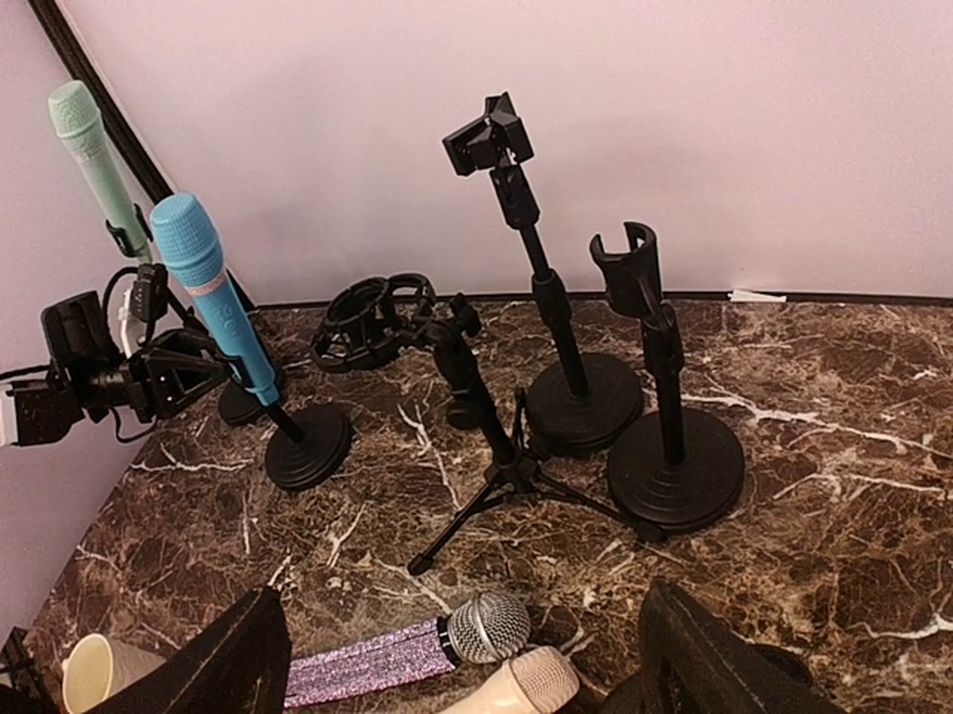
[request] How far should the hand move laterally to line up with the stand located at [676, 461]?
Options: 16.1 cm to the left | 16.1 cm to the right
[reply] 16.1 cm to the right
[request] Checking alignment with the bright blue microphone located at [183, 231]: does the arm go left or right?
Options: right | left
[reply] left
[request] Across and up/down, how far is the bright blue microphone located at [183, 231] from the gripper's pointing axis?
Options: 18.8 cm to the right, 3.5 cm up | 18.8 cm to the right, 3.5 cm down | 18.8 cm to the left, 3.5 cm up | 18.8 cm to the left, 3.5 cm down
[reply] 18.8 cm to the left, 3.5 cm up
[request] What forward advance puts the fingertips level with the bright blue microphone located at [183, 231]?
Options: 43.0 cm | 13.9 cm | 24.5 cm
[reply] 24.5 cm
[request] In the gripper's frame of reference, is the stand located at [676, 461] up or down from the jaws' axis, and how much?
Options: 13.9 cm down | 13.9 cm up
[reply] 13.9 cm down
